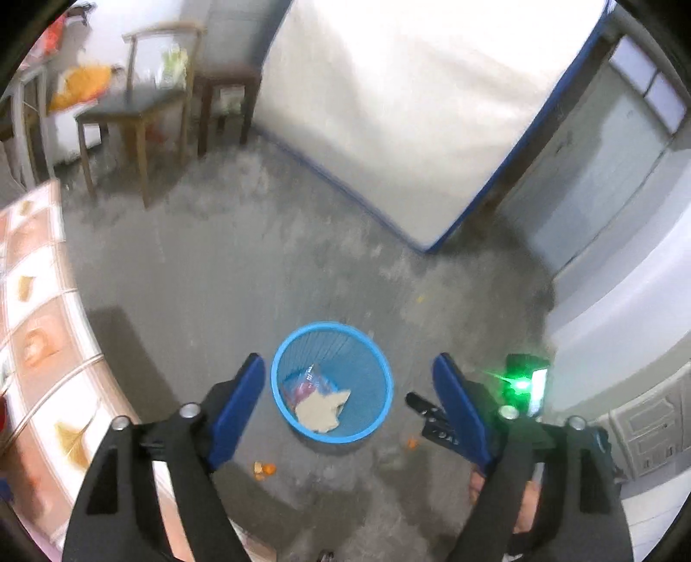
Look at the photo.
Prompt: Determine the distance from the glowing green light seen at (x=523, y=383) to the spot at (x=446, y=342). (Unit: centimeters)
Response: 82.5cm

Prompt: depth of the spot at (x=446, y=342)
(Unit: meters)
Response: 0.955m

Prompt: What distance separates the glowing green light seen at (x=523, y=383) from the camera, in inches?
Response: 6.9in

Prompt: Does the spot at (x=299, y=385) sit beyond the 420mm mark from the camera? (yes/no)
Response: Yes

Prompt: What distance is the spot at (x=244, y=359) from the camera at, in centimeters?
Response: 65.5cm

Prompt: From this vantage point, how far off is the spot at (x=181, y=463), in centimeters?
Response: 5.3cm

